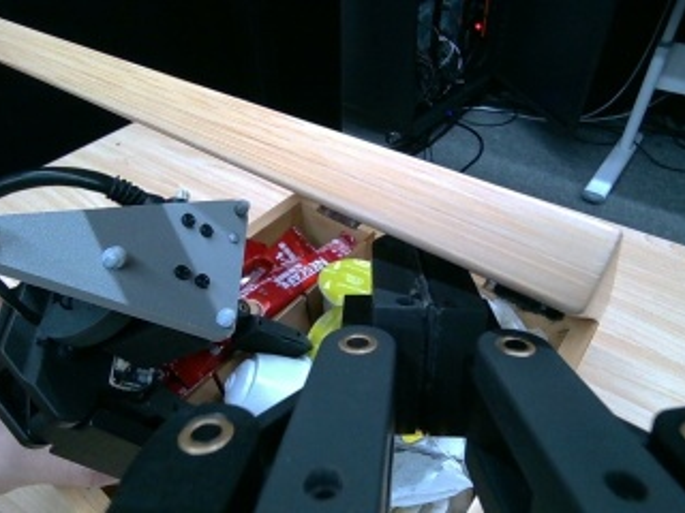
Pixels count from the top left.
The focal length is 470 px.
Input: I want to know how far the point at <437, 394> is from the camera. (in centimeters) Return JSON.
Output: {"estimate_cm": 8.3}
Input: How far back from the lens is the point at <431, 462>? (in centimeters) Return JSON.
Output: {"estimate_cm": 21.5}
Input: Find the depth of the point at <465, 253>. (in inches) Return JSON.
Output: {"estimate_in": 3.1}
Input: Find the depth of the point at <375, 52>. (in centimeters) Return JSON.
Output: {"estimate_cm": 142.1}
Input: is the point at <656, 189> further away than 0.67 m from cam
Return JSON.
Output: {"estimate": true}
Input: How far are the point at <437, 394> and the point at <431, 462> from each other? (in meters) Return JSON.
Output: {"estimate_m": 0.152}
